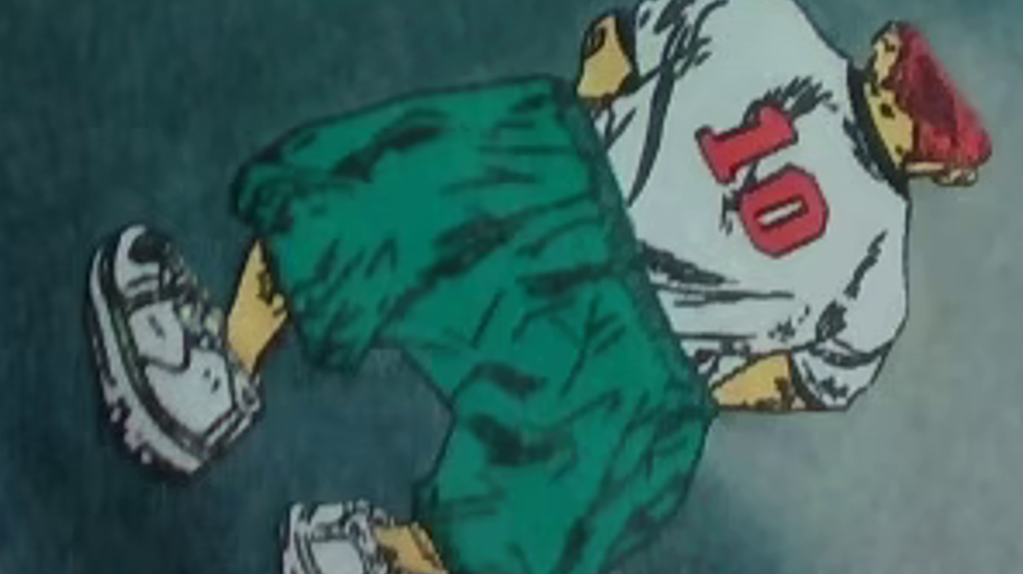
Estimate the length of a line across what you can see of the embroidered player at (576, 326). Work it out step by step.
Actual size: about 5.6 cm
Opposite edges: (445, 96), (679, 507)
Size in pixels = sqrt((679 - 445)^2 + (507 - 96)^2) = 473 px
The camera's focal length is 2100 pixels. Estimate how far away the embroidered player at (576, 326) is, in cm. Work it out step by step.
Depth = focal length * actual size / size in pixels = 2100 * 5.6 / 473 = 24.9 cm
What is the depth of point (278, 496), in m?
0.212
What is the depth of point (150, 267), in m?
0.211
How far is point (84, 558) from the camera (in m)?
0.194
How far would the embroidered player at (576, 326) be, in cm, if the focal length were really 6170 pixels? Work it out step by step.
Depth = focal length * actual size / size in pixels = 6170 * 5.6 / 473 = 73.0 cm
